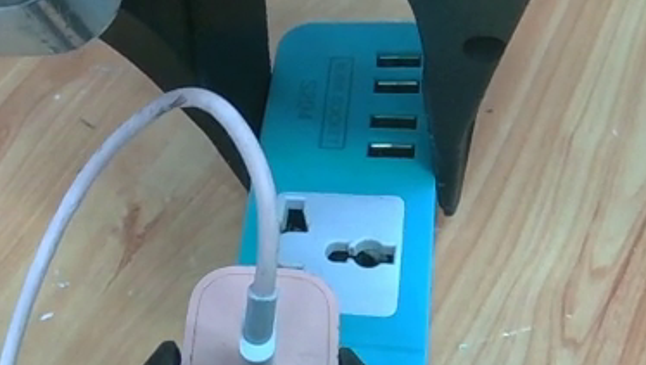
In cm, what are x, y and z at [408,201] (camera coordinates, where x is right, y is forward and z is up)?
(2.2, 19.4, -0.5)

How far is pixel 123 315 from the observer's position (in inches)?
8.32

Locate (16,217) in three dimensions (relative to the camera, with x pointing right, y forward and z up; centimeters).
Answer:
(-9.7, 22.9, -1.1)

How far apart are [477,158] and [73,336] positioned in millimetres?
136

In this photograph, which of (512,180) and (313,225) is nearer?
(313,225)

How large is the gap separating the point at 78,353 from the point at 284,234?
7.0 centimetres

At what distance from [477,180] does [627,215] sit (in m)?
0.05

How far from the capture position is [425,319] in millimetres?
176

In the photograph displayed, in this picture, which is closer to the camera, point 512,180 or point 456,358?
point 456,358

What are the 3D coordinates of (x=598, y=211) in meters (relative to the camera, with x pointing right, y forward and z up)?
(0.083, 0.232, -0.009)

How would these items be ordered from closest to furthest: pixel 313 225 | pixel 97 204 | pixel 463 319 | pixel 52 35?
pixel 52 35
pixel 313 225
pixel 463 319
pixel 97 204

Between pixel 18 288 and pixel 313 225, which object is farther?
pixel 18 288

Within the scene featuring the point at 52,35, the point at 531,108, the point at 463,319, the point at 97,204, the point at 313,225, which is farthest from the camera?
the point at 531,108

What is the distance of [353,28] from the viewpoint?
0.748ft

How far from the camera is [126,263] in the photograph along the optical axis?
8.69 inches

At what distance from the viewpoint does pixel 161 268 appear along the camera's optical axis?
22.0cm

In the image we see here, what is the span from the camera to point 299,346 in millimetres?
129

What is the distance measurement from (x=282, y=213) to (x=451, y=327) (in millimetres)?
60

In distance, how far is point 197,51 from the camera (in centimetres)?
17.5

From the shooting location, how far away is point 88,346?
0.21 meters

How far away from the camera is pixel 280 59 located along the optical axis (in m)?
0.22

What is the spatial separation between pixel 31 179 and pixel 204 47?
3.70 inches
